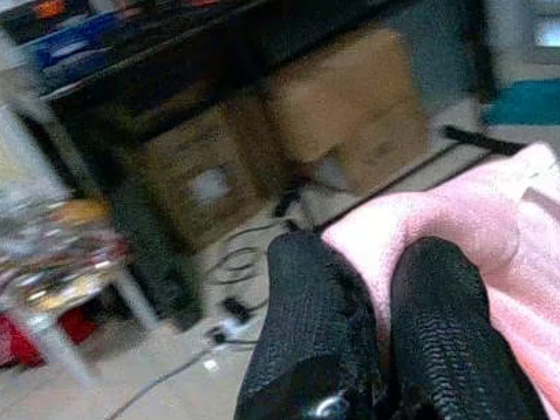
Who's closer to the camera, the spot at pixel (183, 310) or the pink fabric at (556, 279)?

the pink fabric at (556, 279)

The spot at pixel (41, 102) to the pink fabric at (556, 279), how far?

about 1.154 metres

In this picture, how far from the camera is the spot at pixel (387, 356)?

about 0.074 metres

